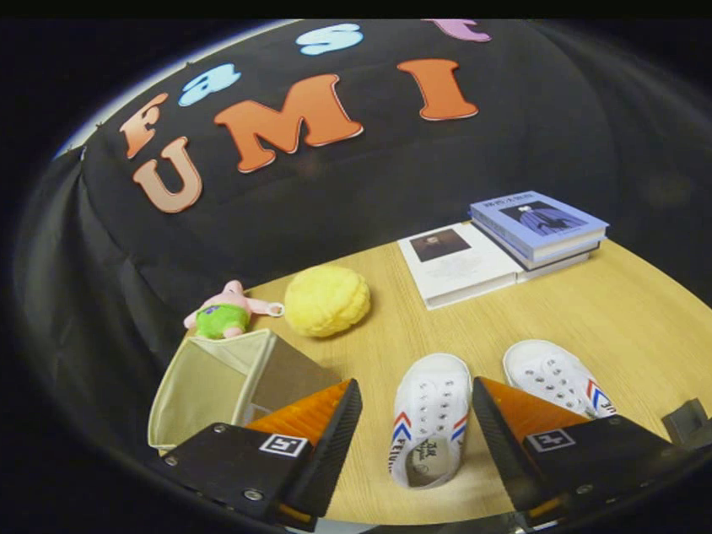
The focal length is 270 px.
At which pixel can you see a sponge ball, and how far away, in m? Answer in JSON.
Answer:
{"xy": [326, 300], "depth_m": 0.397}

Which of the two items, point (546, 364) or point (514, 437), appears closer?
point (514, 437)

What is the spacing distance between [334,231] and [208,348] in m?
0.46

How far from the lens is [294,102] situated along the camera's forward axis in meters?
0.52

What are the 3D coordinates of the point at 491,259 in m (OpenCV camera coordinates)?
(0.227, -0.014, 0.404)

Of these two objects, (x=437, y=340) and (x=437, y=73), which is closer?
(x=437, y=340)

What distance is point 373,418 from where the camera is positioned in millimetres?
268

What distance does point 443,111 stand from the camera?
0.53 meters

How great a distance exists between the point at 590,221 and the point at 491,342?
30.3 cm

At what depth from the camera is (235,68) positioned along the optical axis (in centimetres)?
45.2

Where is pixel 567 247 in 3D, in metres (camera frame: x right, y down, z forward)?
(0.328, -0.033, 0.310)

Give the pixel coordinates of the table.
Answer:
(626,328)

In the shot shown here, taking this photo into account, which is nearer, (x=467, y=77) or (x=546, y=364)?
(x=546, y=364)

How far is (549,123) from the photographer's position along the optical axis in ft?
1.66

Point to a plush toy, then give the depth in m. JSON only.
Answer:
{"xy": [225, 311], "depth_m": 0.510}

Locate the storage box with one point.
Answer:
(221,387)

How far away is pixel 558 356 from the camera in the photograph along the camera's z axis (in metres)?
0.19

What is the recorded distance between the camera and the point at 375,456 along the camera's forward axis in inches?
8.74

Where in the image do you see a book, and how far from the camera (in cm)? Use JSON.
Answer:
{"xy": [457, 265], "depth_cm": 43.3}

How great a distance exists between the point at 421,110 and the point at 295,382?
1.991ft

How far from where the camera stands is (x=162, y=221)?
2.199 ft

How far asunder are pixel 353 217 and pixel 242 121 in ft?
1.28
